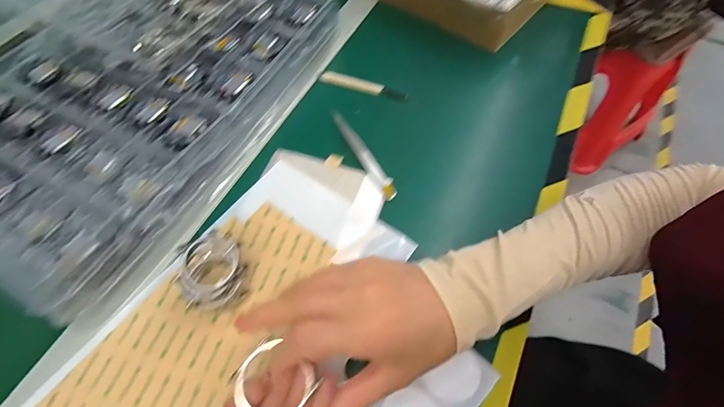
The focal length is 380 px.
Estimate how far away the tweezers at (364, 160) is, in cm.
39.1
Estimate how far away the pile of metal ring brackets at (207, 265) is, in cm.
31.3
